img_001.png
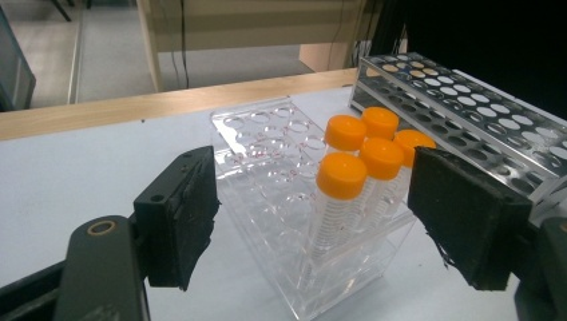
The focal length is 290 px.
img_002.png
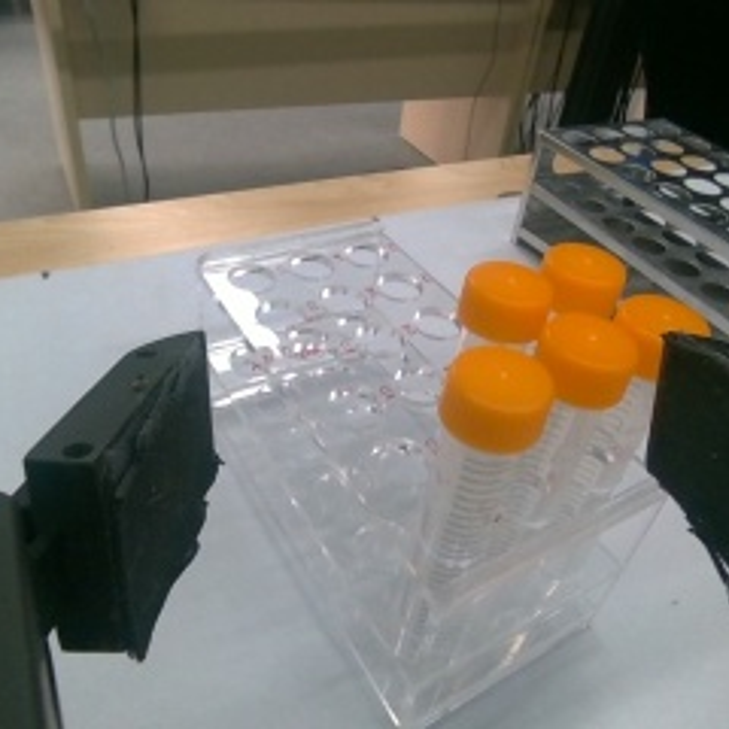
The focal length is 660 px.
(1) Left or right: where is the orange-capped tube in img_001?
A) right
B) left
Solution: A
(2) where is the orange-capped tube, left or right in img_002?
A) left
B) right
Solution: B
